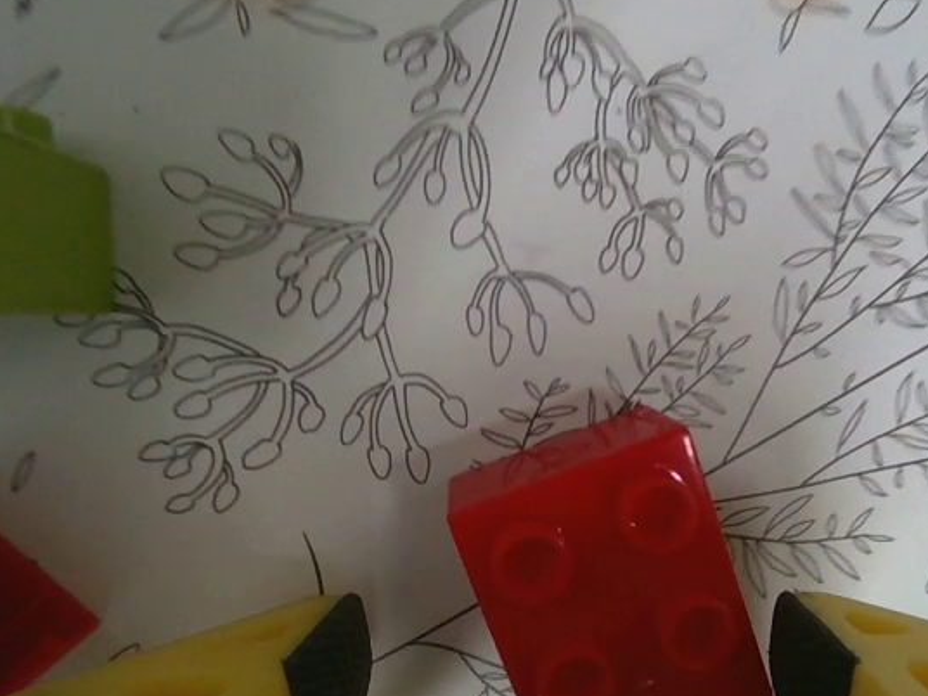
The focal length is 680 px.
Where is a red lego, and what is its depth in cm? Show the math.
Location: (620, 618)
Edge pixels: (505, 670), (740, 590)
Size in the image = √((740 - 505)² + (670 - 590)²) = 248 px
True size ≈ 3.1 cm
Distance = focal length · true size / size in the image = 680 · 3.1 / 248 = 8.5 cm
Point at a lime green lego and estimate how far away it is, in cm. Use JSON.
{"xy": [47, 213], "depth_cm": 7.5}
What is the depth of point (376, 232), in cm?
9.4
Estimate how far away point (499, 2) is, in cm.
9.3
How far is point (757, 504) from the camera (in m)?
0.11
